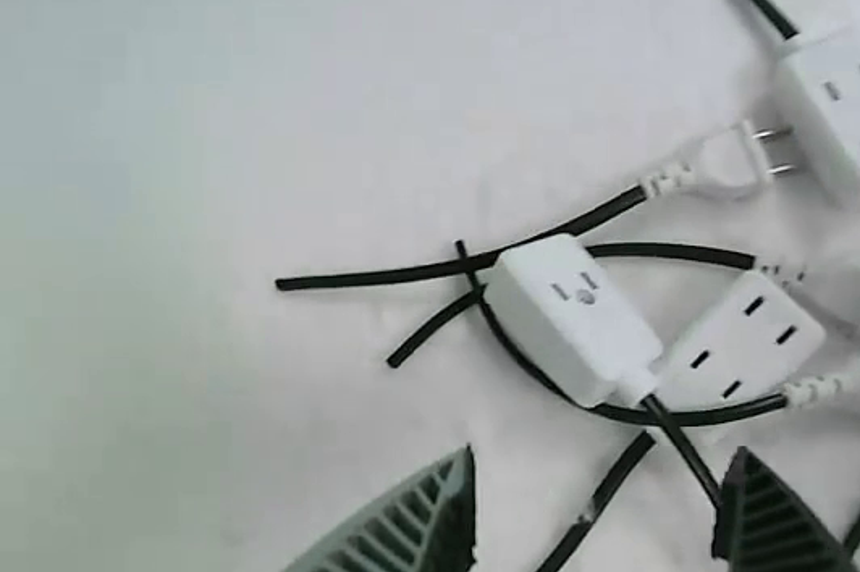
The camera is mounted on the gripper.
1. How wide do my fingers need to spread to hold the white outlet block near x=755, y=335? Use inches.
Just about 1.1 in.
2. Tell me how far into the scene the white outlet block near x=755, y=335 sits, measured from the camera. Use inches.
Roughly 8.4 in from the viewpoint.
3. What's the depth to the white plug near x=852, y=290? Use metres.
I'd say 0.225 m.
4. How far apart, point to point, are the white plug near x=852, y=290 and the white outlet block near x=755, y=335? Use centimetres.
~3.9 cm
